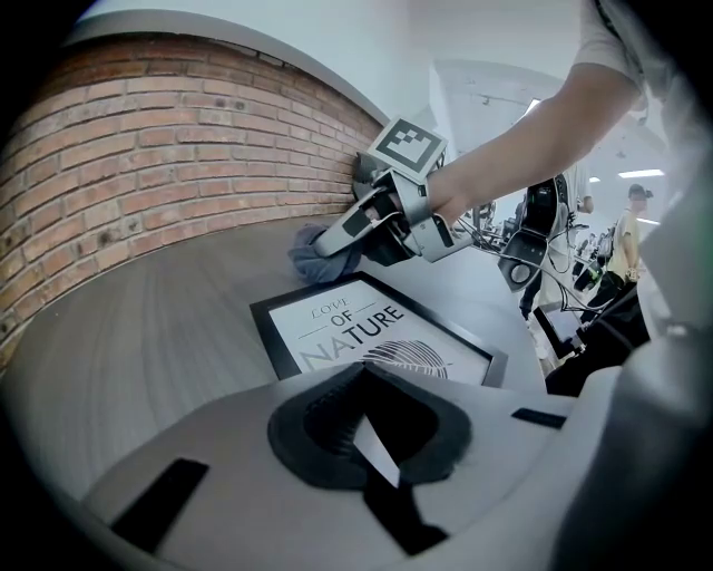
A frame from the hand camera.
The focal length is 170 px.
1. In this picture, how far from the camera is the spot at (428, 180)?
0.161 meters.
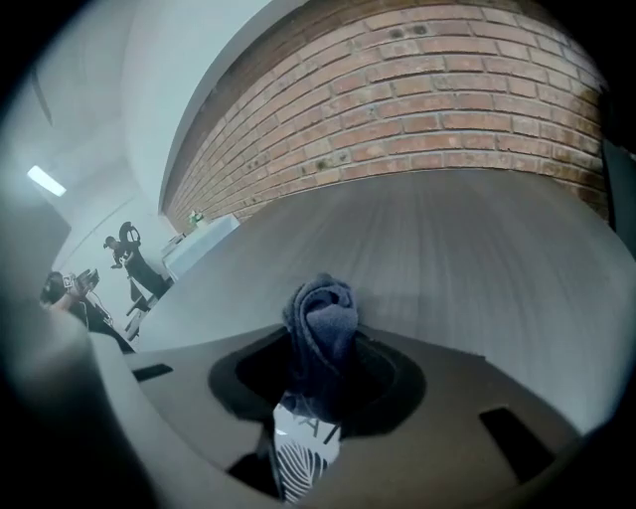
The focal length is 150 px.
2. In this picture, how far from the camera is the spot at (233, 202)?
0.969 meters.
